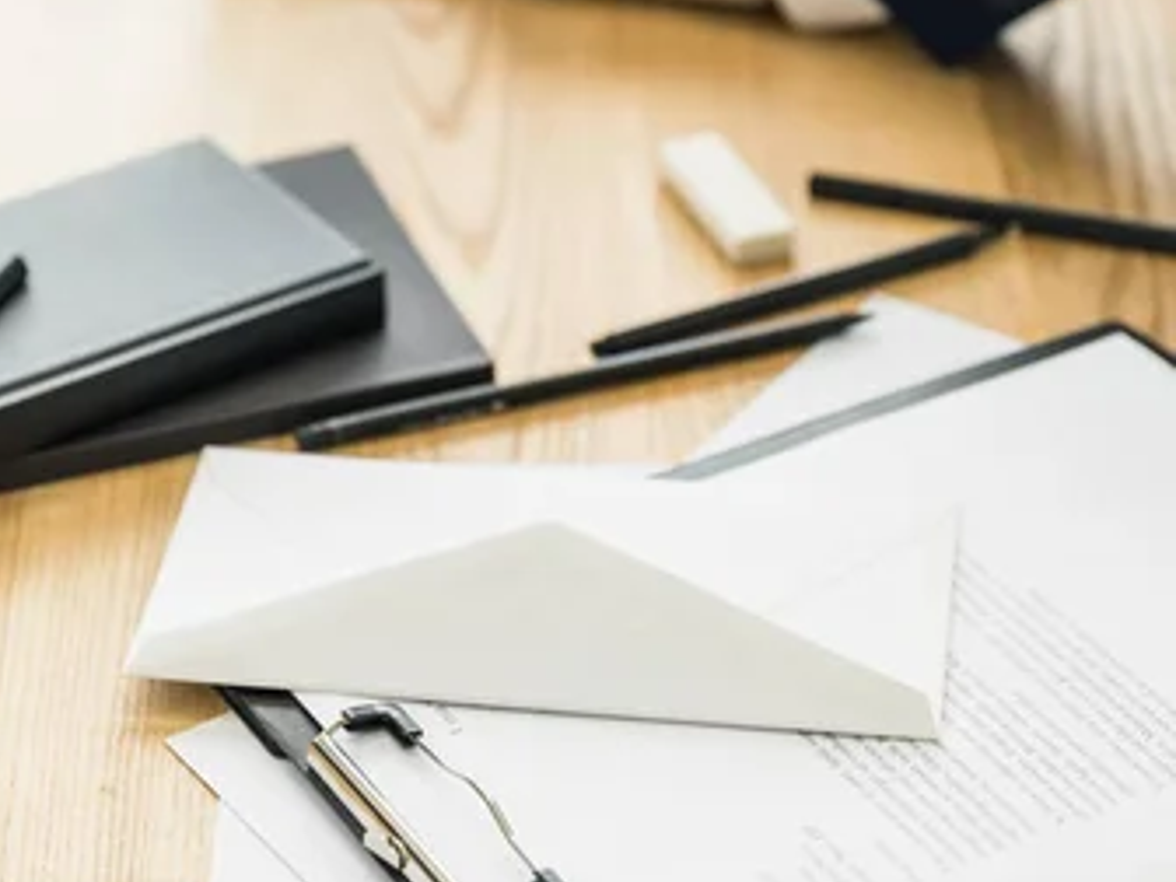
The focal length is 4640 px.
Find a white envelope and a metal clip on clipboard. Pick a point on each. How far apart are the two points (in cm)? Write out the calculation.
White envelope: pixel (554, 593), depth ≈ 127.2 cm
Metal clip on clipboard: pixel (414, 848), depth ≈ 120.0 cm
Gap in the image plane ≈ 7.1 cm
Depth gap = 127.2 - 120.0 = 7.2 cm
Straight-line distance = √(gap in the image plane² + depth gap²) = √(7.1² + 7.2²) = 10.1 cm
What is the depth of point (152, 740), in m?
1.257
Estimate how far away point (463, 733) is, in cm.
124.2
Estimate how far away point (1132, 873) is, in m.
1.207
